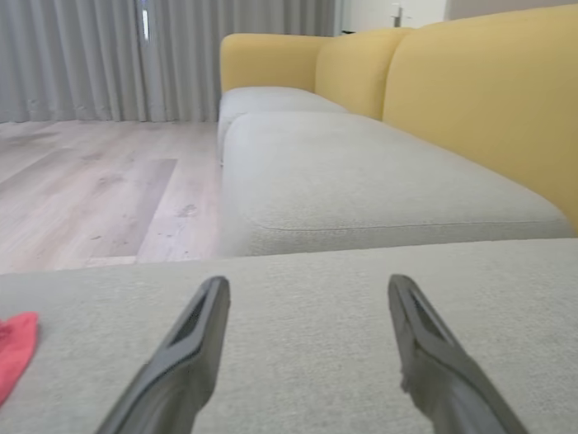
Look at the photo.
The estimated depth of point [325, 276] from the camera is 33.5 centimeters.
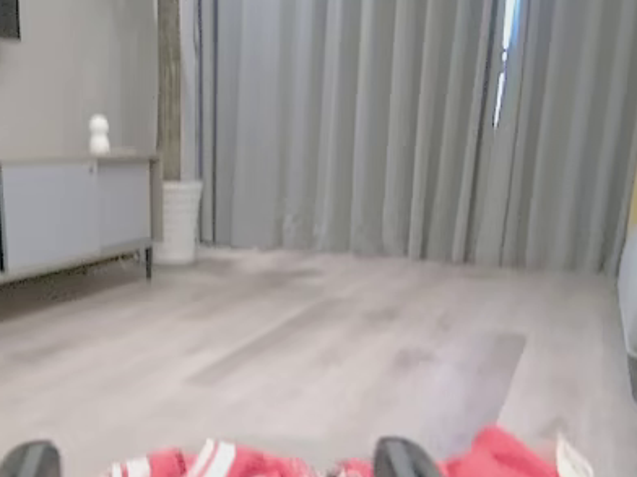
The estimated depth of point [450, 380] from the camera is 199.3 centimeters.
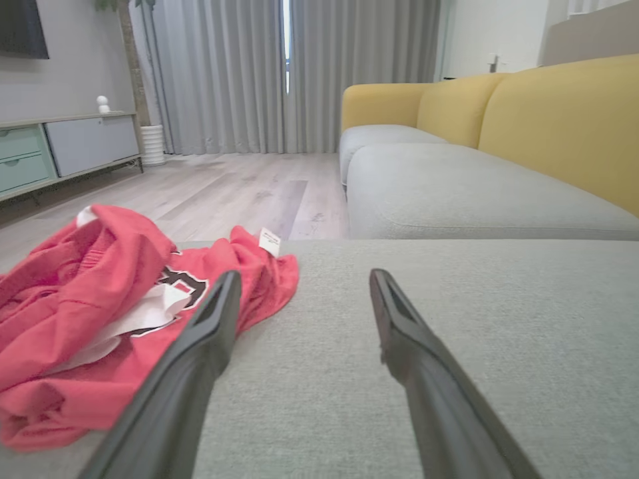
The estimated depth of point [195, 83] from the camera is 350.4 centimeters.
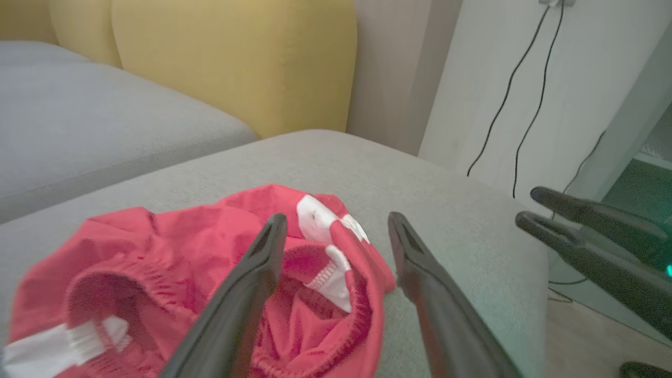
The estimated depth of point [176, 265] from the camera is 16.2 centimeters.
